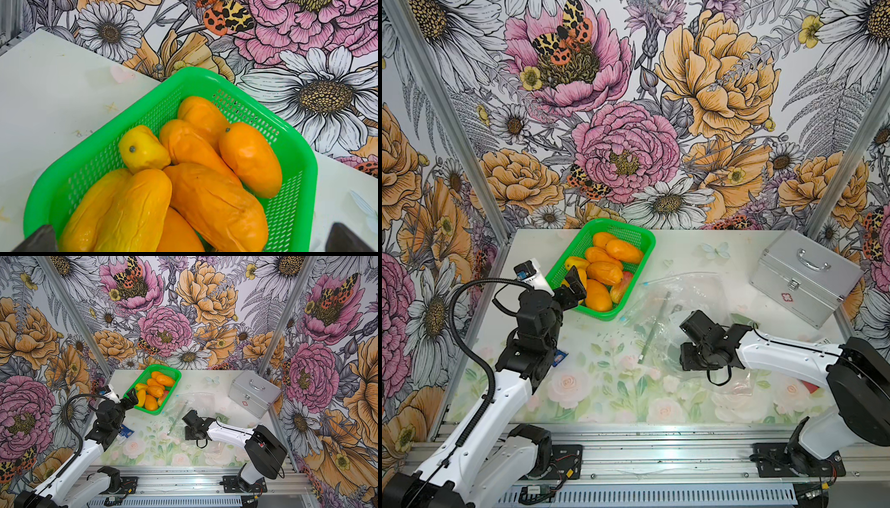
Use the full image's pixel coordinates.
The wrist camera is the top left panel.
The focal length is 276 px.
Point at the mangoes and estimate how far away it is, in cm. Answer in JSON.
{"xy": [214, 208], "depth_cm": 30.2}
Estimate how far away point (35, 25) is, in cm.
53.2
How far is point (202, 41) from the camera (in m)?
0.520
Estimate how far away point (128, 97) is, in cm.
50.8
